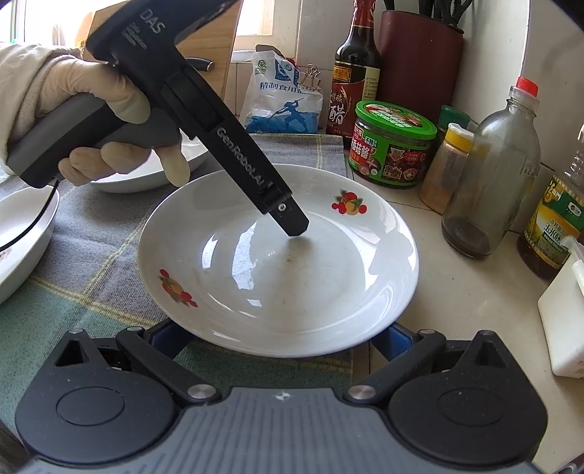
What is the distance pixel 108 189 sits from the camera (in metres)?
0.223

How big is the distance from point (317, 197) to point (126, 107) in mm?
152

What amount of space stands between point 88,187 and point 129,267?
169 millimetres

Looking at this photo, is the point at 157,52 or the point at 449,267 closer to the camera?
the point at 157,52

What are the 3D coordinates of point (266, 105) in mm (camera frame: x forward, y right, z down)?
(362, -24, -212)

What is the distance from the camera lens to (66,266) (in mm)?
172

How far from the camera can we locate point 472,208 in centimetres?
19.5

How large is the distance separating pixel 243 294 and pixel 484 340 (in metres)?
0.124

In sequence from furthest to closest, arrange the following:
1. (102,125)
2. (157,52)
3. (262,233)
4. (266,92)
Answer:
(266,92) → (262,233) → (102,125) → (157,52)

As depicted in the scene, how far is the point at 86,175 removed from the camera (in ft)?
0.452

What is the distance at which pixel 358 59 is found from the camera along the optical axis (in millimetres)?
287

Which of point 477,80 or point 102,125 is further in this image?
point 477,80

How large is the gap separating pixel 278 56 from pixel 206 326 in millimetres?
403

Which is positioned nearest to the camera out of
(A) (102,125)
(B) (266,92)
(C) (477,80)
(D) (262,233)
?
(A) (102,125)

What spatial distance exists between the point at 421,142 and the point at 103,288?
32.8 cm

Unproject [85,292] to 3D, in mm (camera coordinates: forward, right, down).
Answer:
(157, -142, 31)

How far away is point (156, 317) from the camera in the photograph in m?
0.152

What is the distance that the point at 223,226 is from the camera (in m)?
0.194

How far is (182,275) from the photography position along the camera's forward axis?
0.497 ft

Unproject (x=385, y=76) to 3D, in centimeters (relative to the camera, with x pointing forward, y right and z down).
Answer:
(30.3, 14.3, -24.1)

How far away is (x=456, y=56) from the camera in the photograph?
24.7 centimetres

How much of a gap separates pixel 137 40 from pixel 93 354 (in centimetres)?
13.3

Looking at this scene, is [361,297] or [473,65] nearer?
[361,297]
